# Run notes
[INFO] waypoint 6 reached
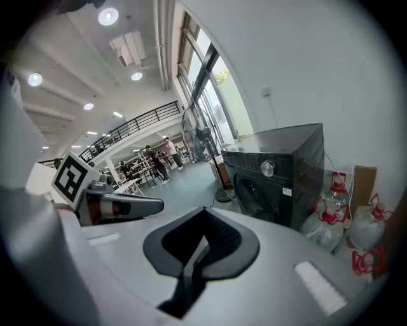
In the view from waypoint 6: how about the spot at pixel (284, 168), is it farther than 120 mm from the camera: Yes.
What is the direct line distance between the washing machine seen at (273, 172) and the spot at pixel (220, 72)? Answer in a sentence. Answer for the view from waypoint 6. The distance from the washing machine seen at (273, 172) to the spot at pixel (220, 72) is 2202 mm.
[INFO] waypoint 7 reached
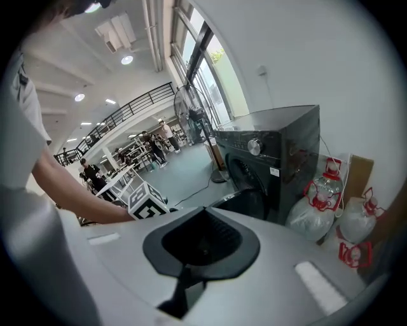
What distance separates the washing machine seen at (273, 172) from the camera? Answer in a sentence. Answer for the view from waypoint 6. The estimated depth of the washing machine seen at (273, 172) from the camera is 324 mm.
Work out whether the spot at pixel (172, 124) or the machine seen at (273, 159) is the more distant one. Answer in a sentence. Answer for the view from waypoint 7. As for the spot at pixel (172, 124) and the machine seen at (273, 159), the farther away is the spot at pixel (172, 124).
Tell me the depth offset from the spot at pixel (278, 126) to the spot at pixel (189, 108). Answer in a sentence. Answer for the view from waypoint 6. The distance from the camera to the spot at pixel (189, 108) minus the distance to the spot at pixel (278, 126) comes out to 2881 mm.
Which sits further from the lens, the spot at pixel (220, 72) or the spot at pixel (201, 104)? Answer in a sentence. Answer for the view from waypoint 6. Comparing the spot at pixel (201, 104) with the spot at pixel (220, 72), the object at greater depth is the spot at pixel (201, 104).
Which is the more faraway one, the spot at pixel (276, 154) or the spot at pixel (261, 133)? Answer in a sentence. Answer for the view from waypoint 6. Seen from the camera, of the spot at pixel (276, 154) and the spot at pixel (261, 133) the further one is the spot at pixel (261, 133).
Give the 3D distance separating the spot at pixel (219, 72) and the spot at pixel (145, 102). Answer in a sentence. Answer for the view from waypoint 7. The actual distance between the spot at pixel (219, 72) and the spot at pixel (145, 102) is close to 3711 mm.
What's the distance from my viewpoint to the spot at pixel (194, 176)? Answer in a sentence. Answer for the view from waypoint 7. Judging by eye, the spot at pixel (194, 176) is 1911 mm from the camera.
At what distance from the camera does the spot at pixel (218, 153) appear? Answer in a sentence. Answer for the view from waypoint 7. The scene depth at the spot at pixel (218, 153) is 1636 mm.
